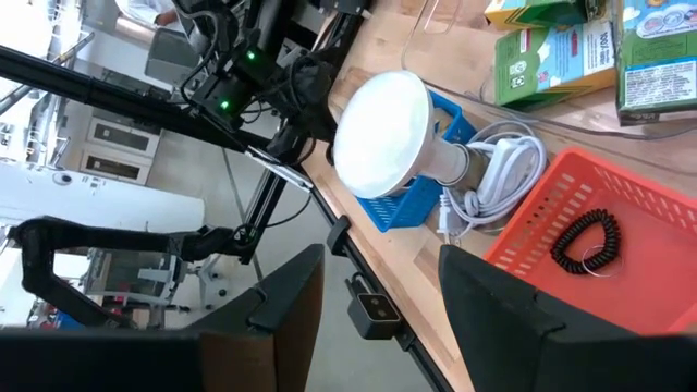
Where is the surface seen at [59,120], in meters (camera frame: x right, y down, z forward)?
(-3.370, -0.901, 4.079)

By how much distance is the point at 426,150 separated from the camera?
22.8cm

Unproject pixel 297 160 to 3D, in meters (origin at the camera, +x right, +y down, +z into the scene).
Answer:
(-0.106, -0.078, 0.750)

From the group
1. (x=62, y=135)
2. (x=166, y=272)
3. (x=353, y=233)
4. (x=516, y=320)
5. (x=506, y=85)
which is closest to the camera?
(x=516, y=320)

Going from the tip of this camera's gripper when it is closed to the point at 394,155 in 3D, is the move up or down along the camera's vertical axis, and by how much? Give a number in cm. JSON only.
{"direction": "up", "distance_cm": 4.7}

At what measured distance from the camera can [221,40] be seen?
0.443m

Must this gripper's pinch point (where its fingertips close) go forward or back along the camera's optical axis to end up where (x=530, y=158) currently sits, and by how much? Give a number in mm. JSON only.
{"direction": "forward", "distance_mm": 157}

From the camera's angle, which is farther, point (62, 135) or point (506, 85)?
point (62, 135)

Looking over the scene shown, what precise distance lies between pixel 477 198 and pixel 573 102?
121 millimetres

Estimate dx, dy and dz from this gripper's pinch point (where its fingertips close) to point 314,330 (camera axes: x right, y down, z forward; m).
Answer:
(-0.019, 0.016, -0.019)

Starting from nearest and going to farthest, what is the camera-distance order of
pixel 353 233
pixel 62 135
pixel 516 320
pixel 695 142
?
pixel 516 320, pixel 695 142, pixel 353 233, pixel 62 135

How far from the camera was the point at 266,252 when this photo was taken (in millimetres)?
2799

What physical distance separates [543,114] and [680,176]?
0.386 feet

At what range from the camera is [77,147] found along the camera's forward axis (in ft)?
13.712

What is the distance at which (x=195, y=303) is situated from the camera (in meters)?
3.541

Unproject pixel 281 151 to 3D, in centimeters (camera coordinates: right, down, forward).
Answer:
(-13.2, -9.1, 70.4)

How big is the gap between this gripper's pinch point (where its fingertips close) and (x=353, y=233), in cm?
42.3

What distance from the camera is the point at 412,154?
0.741 feet

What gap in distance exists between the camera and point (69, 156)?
162.66 inches

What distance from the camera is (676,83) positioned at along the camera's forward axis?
0.721 feet

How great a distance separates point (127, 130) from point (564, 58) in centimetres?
512.6

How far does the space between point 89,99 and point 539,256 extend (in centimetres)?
64.7

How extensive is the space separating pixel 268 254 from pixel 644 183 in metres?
2.720

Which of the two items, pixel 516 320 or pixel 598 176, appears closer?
pixel 516 320

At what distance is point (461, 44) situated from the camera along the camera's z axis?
438 millimetres

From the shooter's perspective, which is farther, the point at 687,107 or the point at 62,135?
the point at 62,135

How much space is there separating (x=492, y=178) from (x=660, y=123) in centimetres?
12.2
